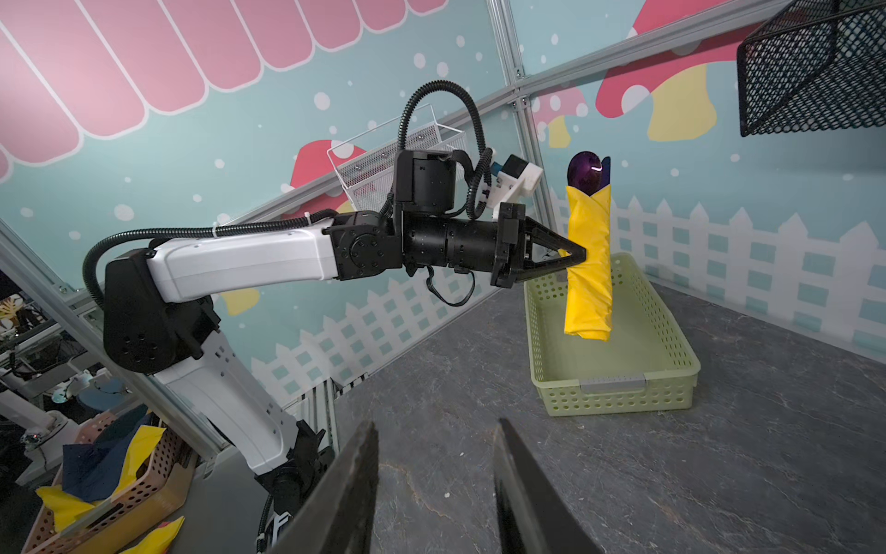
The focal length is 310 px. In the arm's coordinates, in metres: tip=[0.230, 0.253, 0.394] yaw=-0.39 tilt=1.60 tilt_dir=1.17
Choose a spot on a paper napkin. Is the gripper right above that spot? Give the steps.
Paper napkin: pixel (589, 292)
Going straight down, the gripper lands: below the image
Error right in the image ~ 0.132 m
Error up in the image ~ 0.226 m
Image right, in the arm's axes = (cos(yaw), sin(yaw)) = (cos(-0.39), sin(-0.39)) = (0.925, -0.380)
Image up, in the arm's axes = (-sin(yaw), cos(yaw)) = (0.380, 0.925)
Move = error right * image right + error up * image up = 0.132 * (0.925, -0.380) + 0.226 * (0.380, 0.925) = (0.208, 0.159) m
New position = tip + move = (0.230, 0.253) + (0.208, 0.159) = (0.438, 0.412) m
Length of the move = sqrt(0.208**2 + 0.159**2) = 0.262 m
Lined up (within 0.02 m)? 0.262 >= 0.02, so no
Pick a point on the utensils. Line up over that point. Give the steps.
Utensils: pixel (586, 173)
Going straight down, the gripper lands: below the image
Error right in the image ~ 0.181 m
Error up in the image ~ 0.312 m
Image right, in the arm's axes = (cos(yaw), sin(yaw)) = (cos(-0.39), sin(-0.39)) = (0.925, -0.380)
Image up, in the arm's axes = (-sin(yaw), cos(yaw)) = (0.380, 0.925)
Move = error right * image right + error up * image up = 0.181 * (0.925, -0.380) + 0.312 * (0.380, 0.925) = (0.286, 0.220) m
New position = tip + move = (0.230, 0.253) + (0.286, 0.220) = (0.516, 0.473) m
Length of the move = sqrt(0.286**2 + 0.220**2) = 0.361 m
Lined up already (within 0.02 m)? 0.361 >= 0.02, so no
